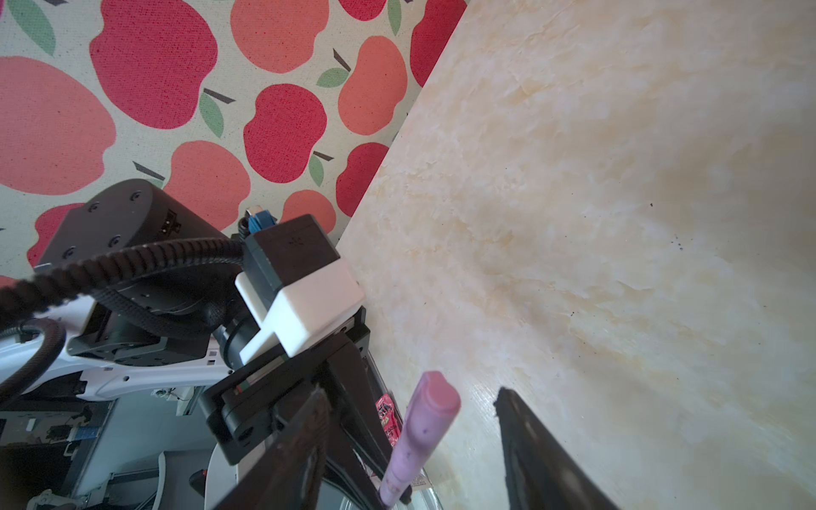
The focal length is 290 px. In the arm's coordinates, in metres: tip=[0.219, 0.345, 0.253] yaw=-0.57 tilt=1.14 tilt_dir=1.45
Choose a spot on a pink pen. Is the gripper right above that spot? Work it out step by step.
Pink pen: pixel (434, 404)
Spot straight below the gripper: (411, 405)
Error right in the picture ≈ 0.012 m
Error up in the picture ≈ 0.000 m
Picture right, in the arm's axes = (cos(yaw), sin(yaw)) = (cos(-0.57), sin(-0.57)) = (0.842, -0.540)
Picture up, in the arm's axes = (-sin(yaw), cos(yaw)) = (0.540, 0.842)
Move = error right · picture right + error up · picture up = 0.012 · (0.842, -0.540) + 0.000 · (0.540, 0.842) = (0.010, -0.006) m
New position = tip + move = (0.219, 0.345) + (0.010, -0.006) = (0.229, 0.339) m
Distance to move = √(0.010² + (-0.006)²) = 0.012 m
Lined up (within 0.02 m)? 0.012 < 0.02, so yes
